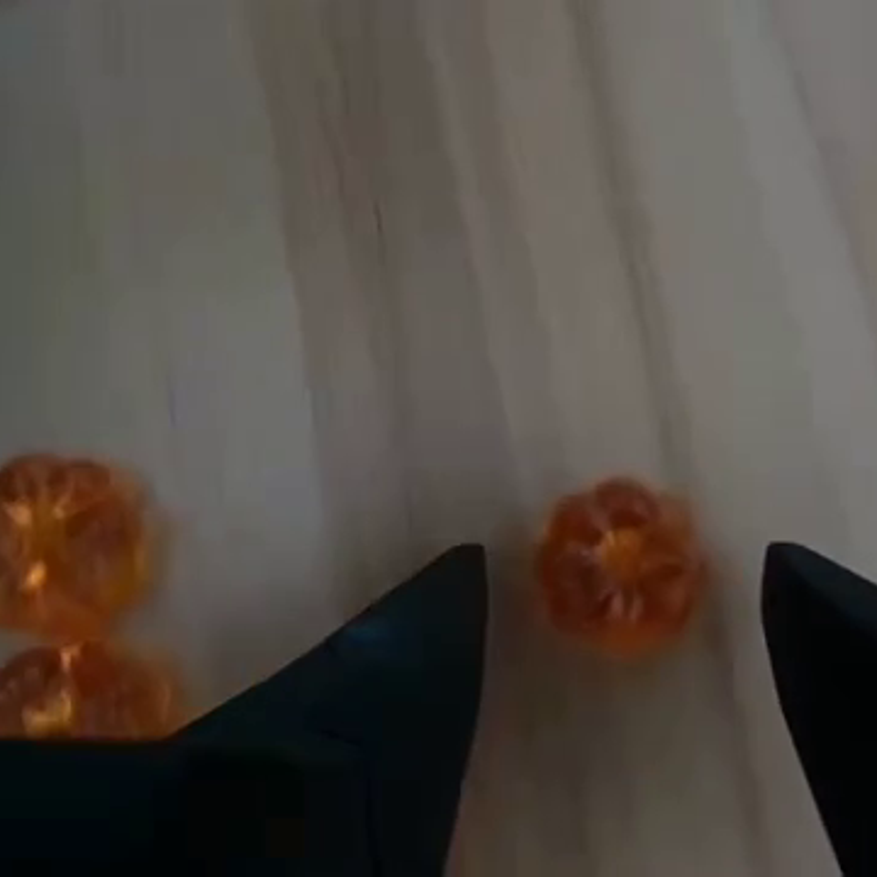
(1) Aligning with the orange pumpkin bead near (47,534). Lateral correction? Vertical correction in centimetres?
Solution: left 7.4, then up 1.0
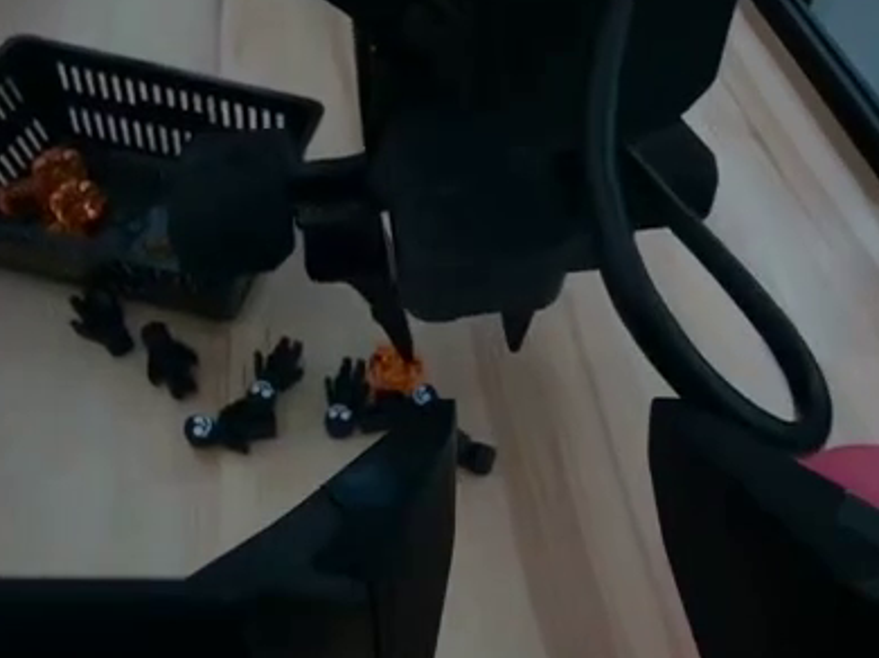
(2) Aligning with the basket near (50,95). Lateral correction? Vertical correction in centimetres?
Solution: left 22.0, then up 2.7
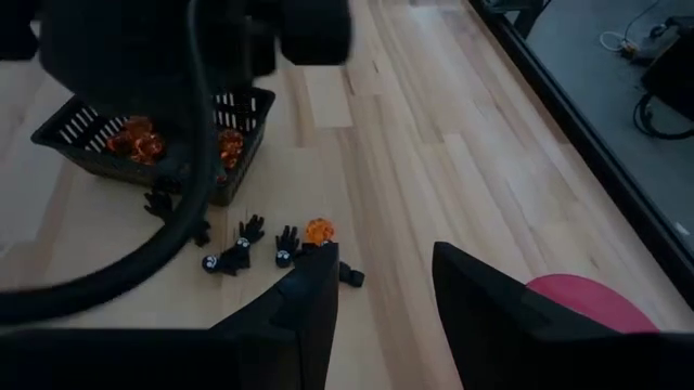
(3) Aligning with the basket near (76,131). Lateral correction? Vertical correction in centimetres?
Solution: left 23.9, then up 0.5
